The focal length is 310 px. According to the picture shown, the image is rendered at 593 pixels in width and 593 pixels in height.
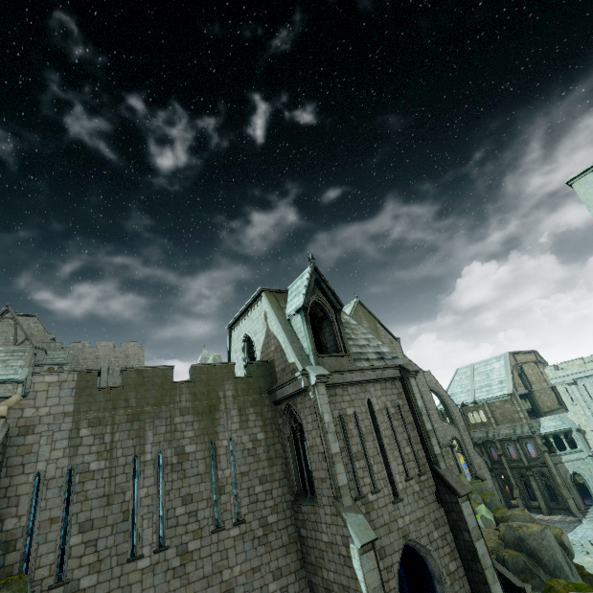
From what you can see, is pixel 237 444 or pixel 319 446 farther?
pixel 237 444

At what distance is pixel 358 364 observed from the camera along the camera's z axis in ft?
55.7

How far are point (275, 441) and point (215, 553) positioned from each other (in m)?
5.17

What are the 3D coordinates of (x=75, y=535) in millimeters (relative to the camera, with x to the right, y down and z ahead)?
(-7991, 8686, 10949)

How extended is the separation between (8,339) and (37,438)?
37.8m

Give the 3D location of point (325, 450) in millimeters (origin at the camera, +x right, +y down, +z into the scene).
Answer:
(1247, 6778, 13341)

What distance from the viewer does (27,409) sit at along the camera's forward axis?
11.9 metres

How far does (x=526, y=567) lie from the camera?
58.2 ft

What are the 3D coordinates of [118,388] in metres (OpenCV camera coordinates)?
(-8.04, 4.20, 13.73)

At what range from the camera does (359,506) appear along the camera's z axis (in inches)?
524

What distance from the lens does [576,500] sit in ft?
123

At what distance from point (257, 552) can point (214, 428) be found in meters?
5.51

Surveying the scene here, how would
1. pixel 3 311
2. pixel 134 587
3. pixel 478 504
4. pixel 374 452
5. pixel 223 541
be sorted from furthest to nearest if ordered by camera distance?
pixel 3 311 > pixel 478 504 > pixel 374 452 > pixel 223 541 > pixel 134 587

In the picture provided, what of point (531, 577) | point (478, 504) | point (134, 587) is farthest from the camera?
point (478, 504)

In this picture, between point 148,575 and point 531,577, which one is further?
point 531,577

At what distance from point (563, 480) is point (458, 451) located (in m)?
12.7

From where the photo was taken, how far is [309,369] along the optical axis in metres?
14.7

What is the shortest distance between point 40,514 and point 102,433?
2.98 metres

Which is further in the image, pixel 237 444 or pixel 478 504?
pixel 478 504

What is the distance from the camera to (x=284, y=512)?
48.6ft

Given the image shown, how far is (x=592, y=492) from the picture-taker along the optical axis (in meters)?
37.4

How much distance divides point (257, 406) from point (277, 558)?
259 inches

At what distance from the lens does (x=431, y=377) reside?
44.0 meters
